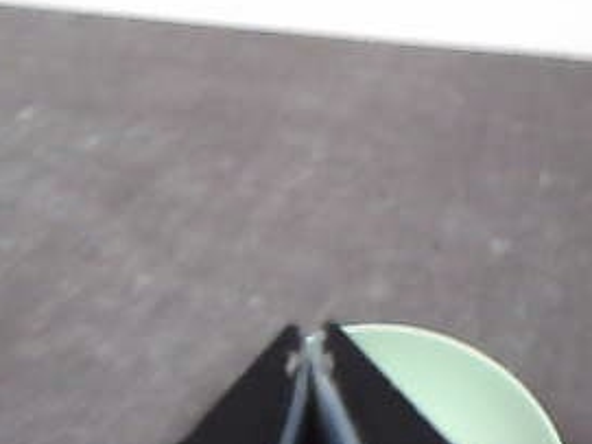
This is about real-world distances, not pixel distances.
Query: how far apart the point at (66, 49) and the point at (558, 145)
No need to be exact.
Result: around 0.45 metres
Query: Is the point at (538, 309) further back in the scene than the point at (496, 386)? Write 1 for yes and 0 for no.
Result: 1
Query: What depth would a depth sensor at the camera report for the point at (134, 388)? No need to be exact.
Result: around 0.54 metres
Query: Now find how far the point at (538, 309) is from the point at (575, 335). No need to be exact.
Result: around 0.03 metres
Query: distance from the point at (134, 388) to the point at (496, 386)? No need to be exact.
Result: around 0.21 metres
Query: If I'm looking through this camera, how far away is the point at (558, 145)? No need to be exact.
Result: around 0.71 metres
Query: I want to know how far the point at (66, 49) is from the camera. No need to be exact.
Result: around 0.90 metres
